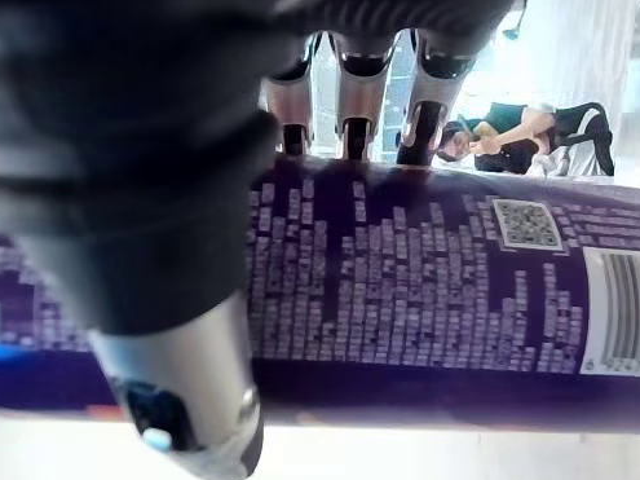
<question>Can you tell if the purple can at <433, 295> is more than 20 cm away from the camera?</question>
<answer>Nope.</answer>
<question>What's the depth of point <590, 258> in this frame? Tell me briefly.</question>
<answer>About 10.3 cm from the camera.</answer>
<question>Estimate how far from the lens point <625, 203> is. Tell me briefly.</question>
<answer>The camera is 11.9 cm from point <625, 203>.</answer>
<question>Work out whether point <243, 281> or point <286, 212> is the more distant one. Tell me briefly.</question>
<answer>I'd go with point <286, 212>.</answer>
<question>Point <353, 322> is how far from the camera? Tell me briefly.</question>
<answer>Roughly 9.1 cm from the viewpoint.</answer>
<question>For this image, determine the depth of point <292, 225>. Tell me briefly.</question>
<answer>9.3 cm from the camera.</answer>
<question>For this image, determine the depth of point <25, 391>. Tell me briefly.</question>
<answer>Around 8.5 cm.</answer>
